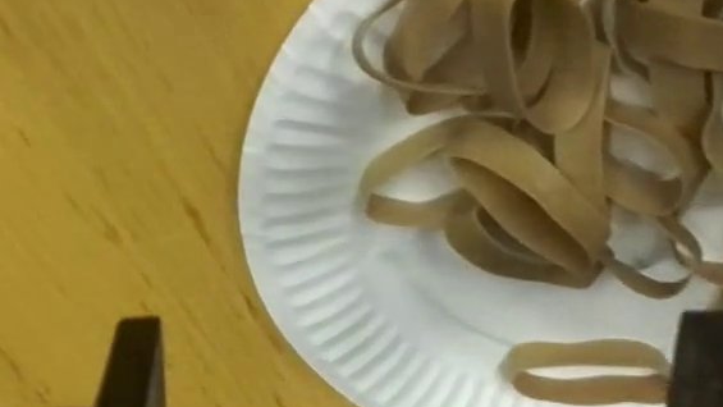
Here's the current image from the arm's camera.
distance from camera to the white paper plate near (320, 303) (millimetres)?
323 millimetres

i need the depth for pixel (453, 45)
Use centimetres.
26.3 centimetres

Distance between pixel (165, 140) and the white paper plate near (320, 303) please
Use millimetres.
78 millimetres

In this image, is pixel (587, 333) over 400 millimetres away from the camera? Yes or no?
no

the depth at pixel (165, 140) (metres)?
0.298 metres

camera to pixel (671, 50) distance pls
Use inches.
10.1 inches

